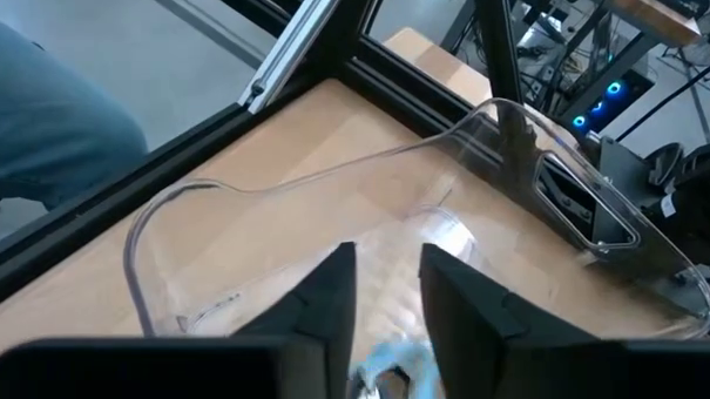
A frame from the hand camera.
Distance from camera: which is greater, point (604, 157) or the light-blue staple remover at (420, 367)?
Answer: It's point (604, 157).
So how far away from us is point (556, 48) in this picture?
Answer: 2.467 m or so.
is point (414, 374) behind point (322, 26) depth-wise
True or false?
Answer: false
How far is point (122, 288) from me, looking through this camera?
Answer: Point (122, 288) sits about 0.208 m away.
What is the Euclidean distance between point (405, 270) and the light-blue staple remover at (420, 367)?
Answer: Close to 0.067 m.
